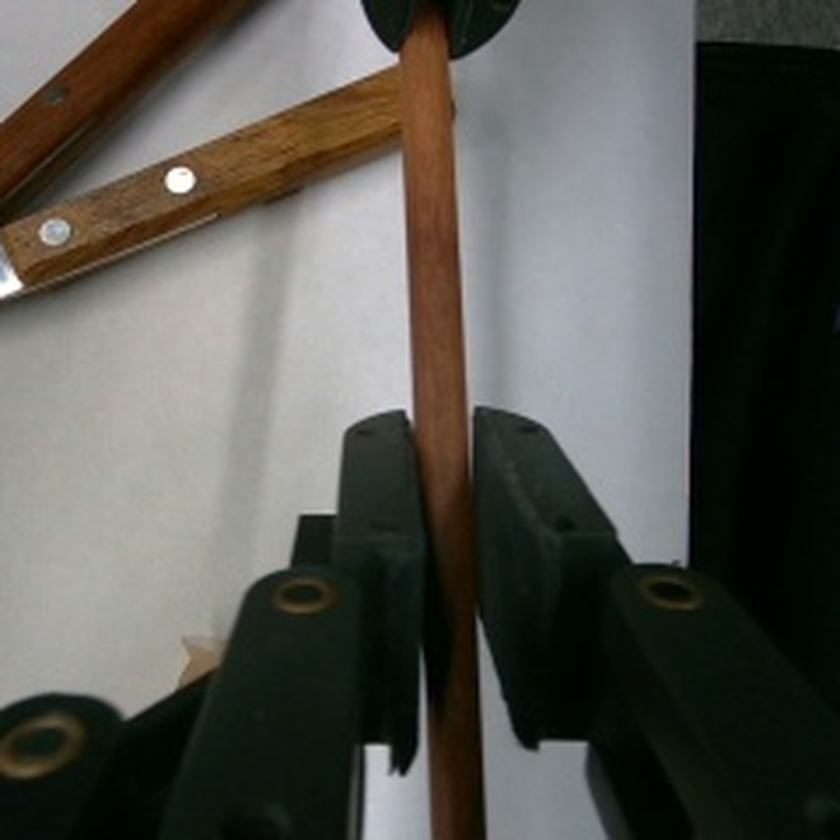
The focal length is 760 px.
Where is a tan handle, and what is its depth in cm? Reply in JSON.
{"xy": [320, 138], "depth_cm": 15.7}
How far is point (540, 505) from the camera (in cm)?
8.1
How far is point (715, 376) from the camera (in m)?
0.207
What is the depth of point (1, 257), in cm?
14.9
